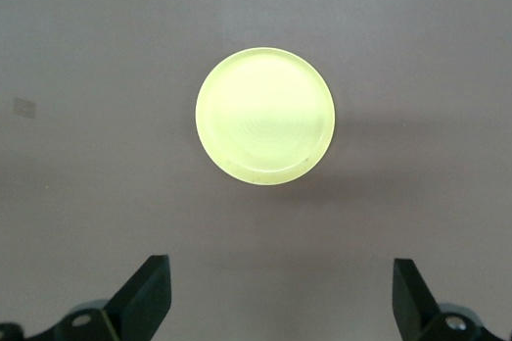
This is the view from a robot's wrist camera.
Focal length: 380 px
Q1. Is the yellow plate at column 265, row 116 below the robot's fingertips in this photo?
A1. no

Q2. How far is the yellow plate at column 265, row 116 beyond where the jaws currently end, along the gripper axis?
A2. 360 mm

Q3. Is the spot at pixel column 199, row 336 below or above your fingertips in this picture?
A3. below

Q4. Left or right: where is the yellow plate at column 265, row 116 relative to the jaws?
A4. left

